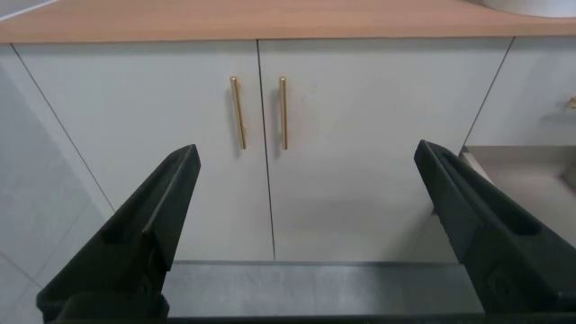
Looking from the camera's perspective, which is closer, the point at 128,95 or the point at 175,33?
the point at 175,33

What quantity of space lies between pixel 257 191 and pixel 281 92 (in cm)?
25.8

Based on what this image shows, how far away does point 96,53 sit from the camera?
0.435 m

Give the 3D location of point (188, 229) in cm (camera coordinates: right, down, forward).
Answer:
(-25.0, 16.7, 74.2)

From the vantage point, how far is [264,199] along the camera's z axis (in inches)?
25.84

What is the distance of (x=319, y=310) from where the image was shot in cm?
86.2

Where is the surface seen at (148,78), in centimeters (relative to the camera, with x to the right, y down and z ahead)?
(-21.8, -13.3, 46.1)

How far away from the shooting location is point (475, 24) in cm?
39.7

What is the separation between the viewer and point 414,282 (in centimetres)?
91.7

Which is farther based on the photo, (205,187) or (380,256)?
(380,256)

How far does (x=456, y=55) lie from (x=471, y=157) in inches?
9.01

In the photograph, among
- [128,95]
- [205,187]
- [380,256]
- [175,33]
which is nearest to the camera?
[175,33]

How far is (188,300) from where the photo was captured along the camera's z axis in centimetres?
88.6

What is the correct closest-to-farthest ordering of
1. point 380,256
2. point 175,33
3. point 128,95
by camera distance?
point 175,33 < point 128,95 < point 380,256

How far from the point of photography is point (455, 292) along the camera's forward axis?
2.939 ft

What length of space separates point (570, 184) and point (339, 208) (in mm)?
552

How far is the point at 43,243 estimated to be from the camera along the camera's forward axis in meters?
0.568

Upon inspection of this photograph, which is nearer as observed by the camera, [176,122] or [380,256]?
[176,122]

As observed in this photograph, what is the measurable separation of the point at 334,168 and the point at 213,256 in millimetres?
462

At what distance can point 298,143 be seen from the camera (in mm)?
547

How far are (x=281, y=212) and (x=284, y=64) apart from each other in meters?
0.364

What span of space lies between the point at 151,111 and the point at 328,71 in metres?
0.305

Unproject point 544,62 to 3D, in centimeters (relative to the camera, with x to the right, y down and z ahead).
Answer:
(38.2, -14.9, 43.2)
